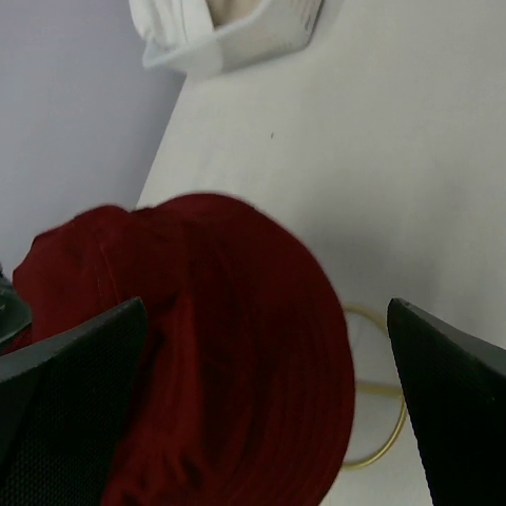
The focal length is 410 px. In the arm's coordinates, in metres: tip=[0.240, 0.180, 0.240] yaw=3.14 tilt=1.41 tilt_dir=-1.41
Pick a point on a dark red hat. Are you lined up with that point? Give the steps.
Dark red hat: at (258, 368)
Spot straight below the gripper: (490, 377)
Gap right in the image: about -0.052 m
Gap up in the image: about -0.010 m (measured parallel to the ground, though from here the point appears above the landing spot)
Image right, in the arm's axes = (cos(yaw), sin(yaw)) = (cos(3.14), sin(3.14)) = (-1.000, 0.002)
Image up, in the arm's axes = (-sin(yaw), cos(yaw)) = (-0.002, -1.000)
Move = gap right * image right + gap up * image up = -0.052 * (-1.000, 0.002) + (-0.010) * (-0.002, -1.000) = (0.052, 0.010) m
New position = tip + move = (0.240, 0.180) + (0.052, 0.010) = (0.292, 0.190) m
Length of the move = sqrt(0.052^2 + 0.010^2) = 0.053 m
Lined up (within 0.02 m)? 0.053 >= 0.02, so no
